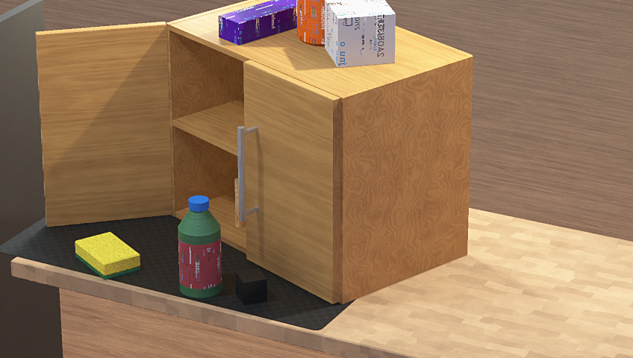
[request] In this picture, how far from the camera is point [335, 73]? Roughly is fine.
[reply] 3.2 m
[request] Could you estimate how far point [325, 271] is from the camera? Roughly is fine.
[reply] 3.2 m
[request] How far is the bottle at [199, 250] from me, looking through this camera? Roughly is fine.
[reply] 3.2 m
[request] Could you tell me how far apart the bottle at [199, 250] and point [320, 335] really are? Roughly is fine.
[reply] 0.2 m
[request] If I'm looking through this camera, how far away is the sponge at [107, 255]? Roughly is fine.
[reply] 3.3 m
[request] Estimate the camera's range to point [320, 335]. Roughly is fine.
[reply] 3.2 m
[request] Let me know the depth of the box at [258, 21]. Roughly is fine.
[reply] 3.3 m
